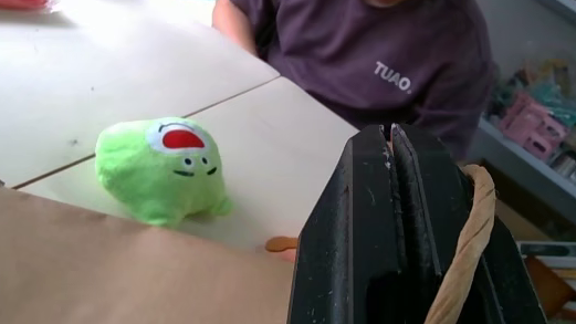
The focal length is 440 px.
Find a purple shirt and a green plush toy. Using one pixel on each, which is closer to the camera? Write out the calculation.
Purple shirt: at (408, 62), depth ~ 82.8 cm
Green plush toy: at (158, 166), depth ~ 27.7 cm
Depths: 27.7 < 82.8
Answer: green plush toy
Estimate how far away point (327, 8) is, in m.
0.853
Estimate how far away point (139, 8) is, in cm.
57.1
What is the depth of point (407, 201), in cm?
6.9
